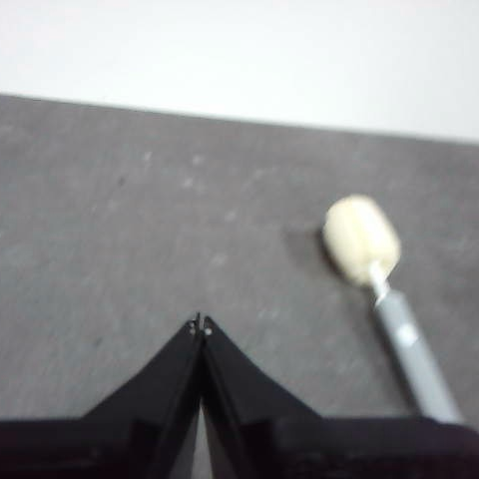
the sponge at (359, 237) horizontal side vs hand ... Right.
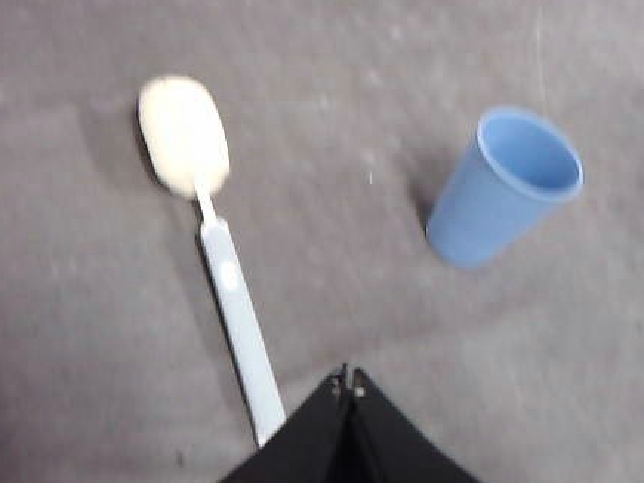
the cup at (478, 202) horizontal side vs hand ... Right.
